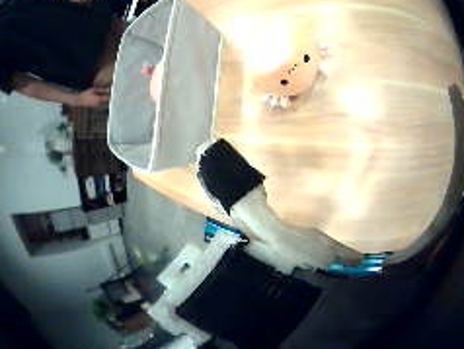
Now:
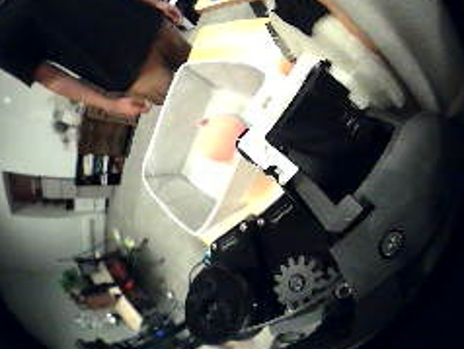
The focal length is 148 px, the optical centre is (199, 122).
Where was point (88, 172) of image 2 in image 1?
[92, 195]
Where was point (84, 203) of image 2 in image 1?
[99, 229]
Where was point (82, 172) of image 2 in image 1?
[87, 196]
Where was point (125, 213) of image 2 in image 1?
[140, 227]
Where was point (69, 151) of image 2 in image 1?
[69, 178]
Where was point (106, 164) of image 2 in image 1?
[108, 183]
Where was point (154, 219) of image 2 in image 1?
[167, 224]
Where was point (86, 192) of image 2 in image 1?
[97, 216]
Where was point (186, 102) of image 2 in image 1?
[136, 65]
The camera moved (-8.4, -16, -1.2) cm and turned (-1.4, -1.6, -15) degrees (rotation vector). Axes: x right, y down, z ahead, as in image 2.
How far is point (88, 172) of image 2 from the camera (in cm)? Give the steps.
Match in image 1: (92, 195)
Lens distortion: too large to triangulate
Depth ≈ 195.7 cm
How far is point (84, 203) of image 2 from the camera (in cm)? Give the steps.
Match in image 1: (99, 229)
Lens distortion: too large to triangulate
Depth ≈ 222.4 cm
